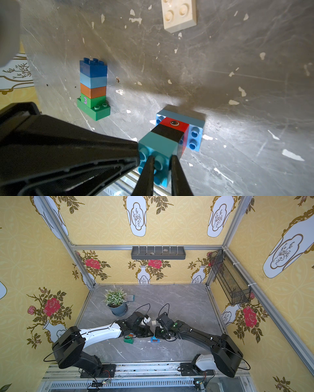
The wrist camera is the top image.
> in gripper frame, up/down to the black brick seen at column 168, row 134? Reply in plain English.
Estimate: 0.5 inches up.
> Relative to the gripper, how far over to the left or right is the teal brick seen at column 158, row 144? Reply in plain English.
Just about 0.1 inches left.
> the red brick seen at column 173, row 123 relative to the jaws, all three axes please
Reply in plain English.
0.5 inches right, 0.4 inches up and 1.4 inches forward, relative to the hand.
